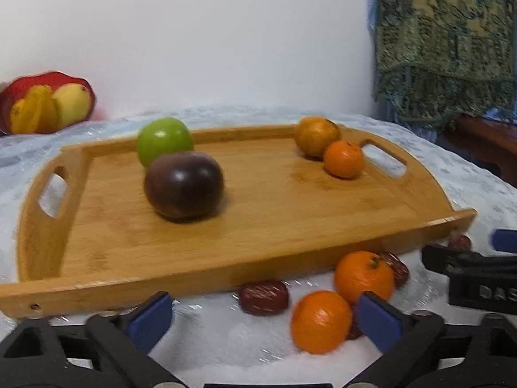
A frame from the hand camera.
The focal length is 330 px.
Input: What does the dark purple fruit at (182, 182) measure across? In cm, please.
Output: Around 6.1 centimeters across.
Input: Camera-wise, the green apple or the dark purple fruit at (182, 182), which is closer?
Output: The dark purple fruit is the nearer one.
